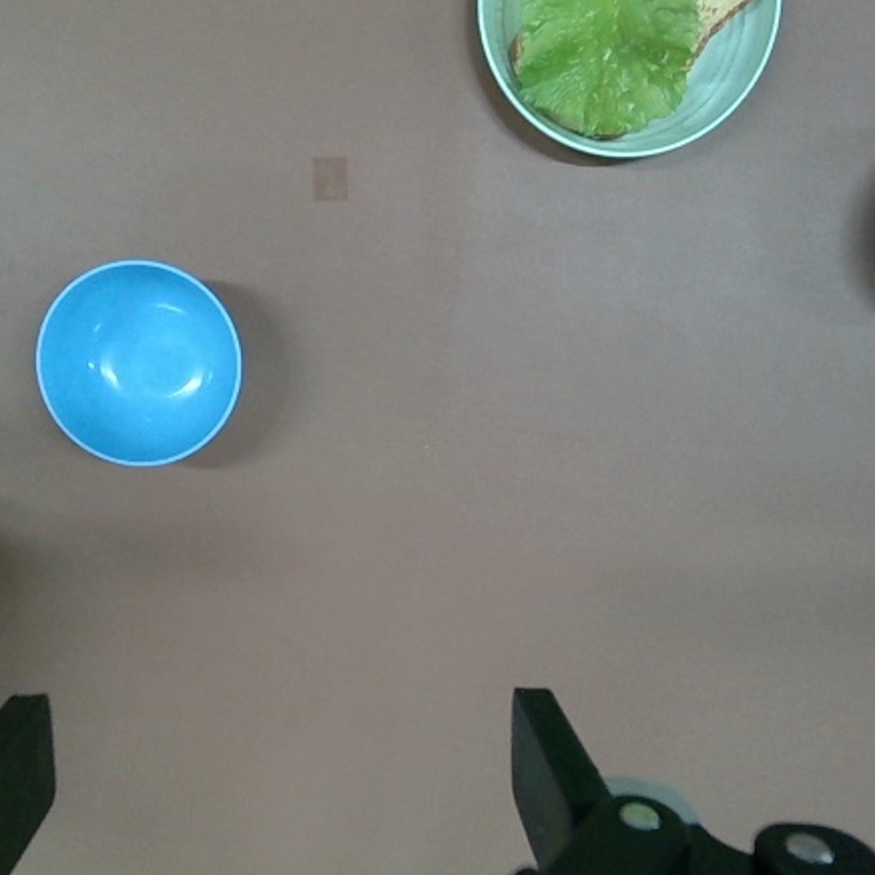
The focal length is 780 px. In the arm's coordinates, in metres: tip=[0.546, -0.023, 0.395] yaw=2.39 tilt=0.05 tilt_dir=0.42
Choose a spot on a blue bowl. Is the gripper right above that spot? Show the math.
Blue bowl: pixel (139, 348)
Where the gripper would land: (333, 422)
Error right in the image ≈ -0.137 m
Error up in the image ≈ 0.056 m
Image right, in the arm's axes = (cos(yaw), sin(yaw)) = (cos(2.39), sin(2.39)) = (-0.731, 0.683)
Image up, in the arm's axes = (-sin(yaw), cos(yaw)) = (-0.683, -0.731)
Move = error right · image right + error up · image up = -0.137 · (-0.731, 0.683) + 0.056 · (-0.683, -0.731) = (0.062, -0.135) m
Target = tip + move = (0.546, -0.023) + (0.062, -0.135) = (0.608, -0.158) m
Distance to move = √(0.062² + (-0.135)²) = 0.149 m
Lined up (within 0.02 m)? 0.149 ≥ 0.02, so no
